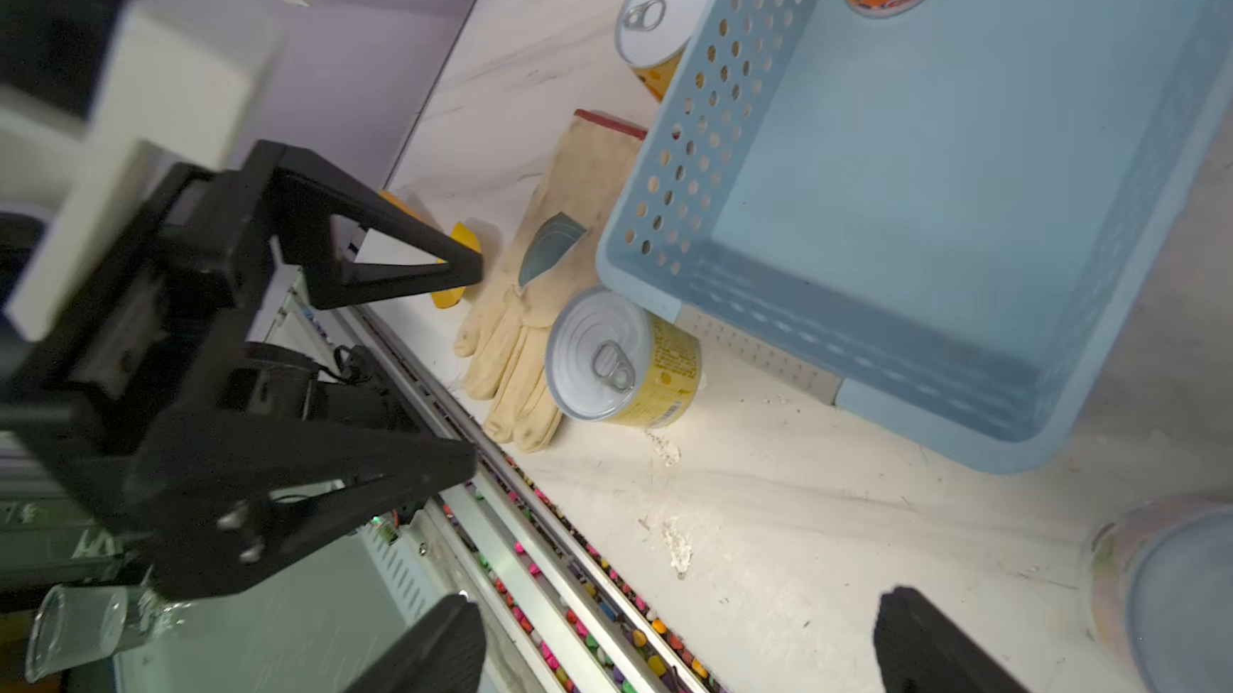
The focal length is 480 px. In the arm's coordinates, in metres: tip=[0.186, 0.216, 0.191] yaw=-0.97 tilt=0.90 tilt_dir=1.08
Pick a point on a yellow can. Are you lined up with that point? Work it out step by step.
Yellow can: pixel (622, 363)
Spot straight below the gripper: (850, 550)
Gap right in the image ≈ -0.101 m
Gap up in the image ≈ 0.088 m
Image right, in the arm's axes = (cos(yaw), sin(yaw)) = (cos(-0.97), sin(-0.97)) = (0.565, -0.825)
Image up, in the arm's axes = (-sin(yaw), cos(yaw)) = (0.825, 0.565)
Move = gap right * image right + gap up * image up = -0.101 * (0.565, -0.825) + 0.088 * (0.825, 0.565) = (0.016, 0.133) m
Goal = tip + move = (0.186, 0.216) + (0.016, 0.133) = (0.202, 0.349) m
Length of the move = sqrt(0.016^2 + 0.133^2) = 0.134 m
Lined up (within 0.02 m)? 0.134 >= 0.02, so no
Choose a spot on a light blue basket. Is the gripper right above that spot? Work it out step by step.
Light blue basket: pixel (902, 201)
Spot straight below the gripper: (850, 550)
Gap right in the image ≈ 0.045 m
Gap up in the image ≈ 0.170 m
Image right, in the arm's axes = (cos(yaw), sin(yaw)) = (cos(-0.97), sin(-0.97)) = (0.565, -0.825)
Image up, in the arm's axes = (-sin(yaw), cos(yaw)) = (0.825, 0.565)
Move = gap right * image right + gap up * image up = 0.045 * (0.565, -0.825) + 0.170 * (0.825, 0.565) = (0.166, 0.059) m
Goal = tip + move = (0.186, 0.216) + (0.166, 0.059) = (0.352, 0.275) m
Length of the move = sqrt(0.166^2 + 0.059^2) = 0.176 m
Lined up (within 0.02 m)? 0.176 >= 0.02, so no
